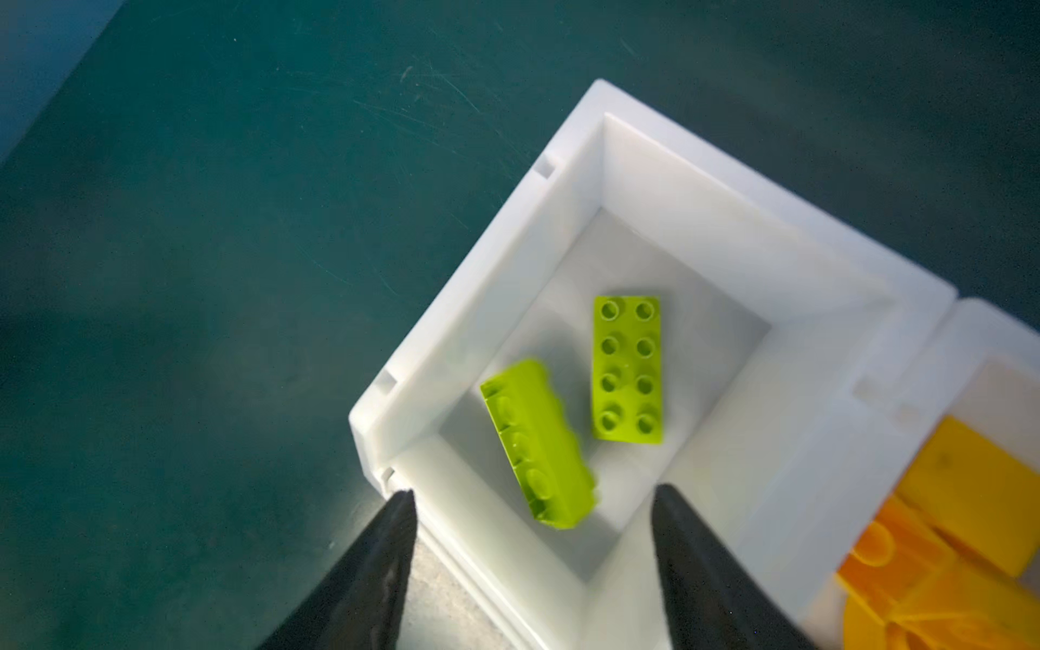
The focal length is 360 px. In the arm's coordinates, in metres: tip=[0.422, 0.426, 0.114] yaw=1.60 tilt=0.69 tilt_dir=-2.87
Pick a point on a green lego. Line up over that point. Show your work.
Green lego: at (539, 441)
Spot straight below the gripper: (547, 454)
Gap right in the image ≈ -0.004 m
Gap up in the image ≈ 0.005 m
Image right, in the arm's axes = (cos(yaw), sin(yaw)) = (cos(1.60), sin(1.60)) = (-0.029, 1.000)
Image up, in the arm's axes = (-sin(yaw), cos(yaw)) = (-1.000, -0.029)
Move = gap right * image right + gap up * image up = -0.004 * (-0.029, 1.000) + 0.005 * (-1.000, -0.029) = (-0.005, -0.004) m
New position = tip + move = (0.422, 0.426) + (-0.005, -0.004) = (0.417, 0.422) m
Distance to move = sqrt((-0.005)^2 + (-0.004)^2) = 0.006 m
Lined up to begin with (within 0.02 m)? 0.006 < 0.02, so yes
